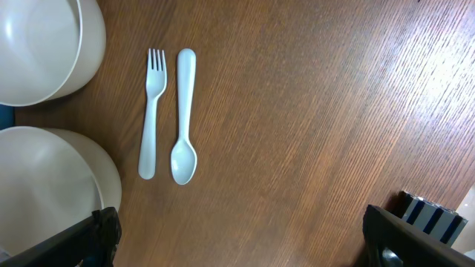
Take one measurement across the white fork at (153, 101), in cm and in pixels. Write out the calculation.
Physical size ≈ 16.2 cm
Edge pixels: (147, 179), (158, 50)
Apparent size = √((158 − 147)² + (179 − 50)²) = 129 px
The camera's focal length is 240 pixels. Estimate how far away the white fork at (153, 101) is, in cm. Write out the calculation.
Distance from the camera = focal length × physical size ÷ apparent size = 240 × 16.2 ÷ 129 = 30.1 cm
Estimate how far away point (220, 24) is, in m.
0.273
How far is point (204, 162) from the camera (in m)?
0.302
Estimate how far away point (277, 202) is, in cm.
29.8
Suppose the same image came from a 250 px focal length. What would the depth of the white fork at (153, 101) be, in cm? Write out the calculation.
Distance from the camera = focal length × physical size ÷ apparent size = 250 × 16.2 ÷ 129 = 31.4 cm
